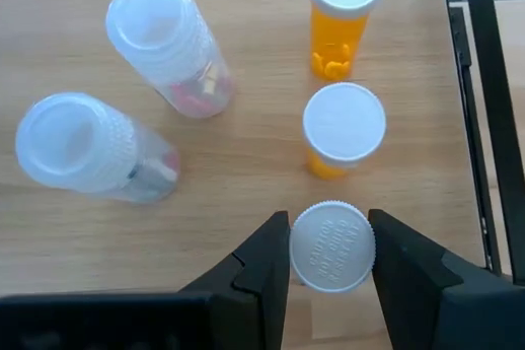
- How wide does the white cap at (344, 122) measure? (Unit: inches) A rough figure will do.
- 1 inch
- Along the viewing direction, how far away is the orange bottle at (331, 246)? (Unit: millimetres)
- 93 millimetres
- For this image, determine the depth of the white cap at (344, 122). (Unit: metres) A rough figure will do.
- 0.10 metres
